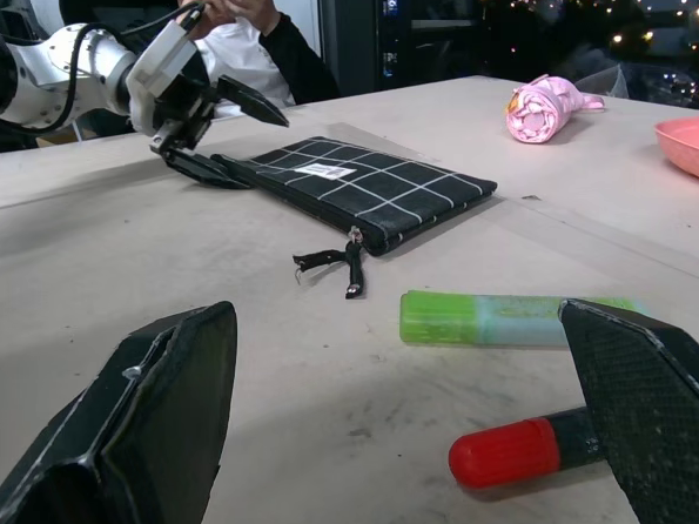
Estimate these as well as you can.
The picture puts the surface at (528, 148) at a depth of 18.3 in.
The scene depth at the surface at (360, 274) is 10.6 in.
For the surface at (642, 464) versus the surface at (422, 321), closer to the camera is the surface at (642, 464).
